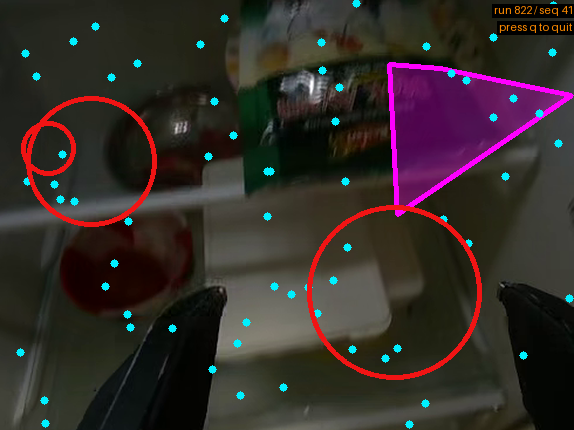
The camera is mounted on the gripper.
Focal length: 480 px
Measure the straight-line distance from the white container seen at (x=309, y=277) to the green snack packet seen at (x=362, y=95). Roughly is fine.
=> 16 cm
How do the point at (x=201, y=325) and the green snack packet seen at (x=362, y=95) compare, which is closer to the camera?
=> The point at (x=201, y=325)
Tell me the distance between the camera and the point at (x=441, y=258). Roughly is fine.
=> 47 cm
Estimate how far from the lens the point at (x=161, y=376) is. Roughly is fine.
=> 8 cm
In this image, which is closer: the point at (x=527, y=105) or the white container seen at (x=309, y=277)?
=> The point at (x=527, y=105)
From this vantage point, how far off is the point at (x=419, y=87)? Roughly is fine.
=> 27 cm
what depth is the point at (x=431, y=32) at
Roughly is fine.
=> 30 cm
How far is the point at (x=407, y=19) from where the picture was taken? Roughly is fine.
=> 31 cm
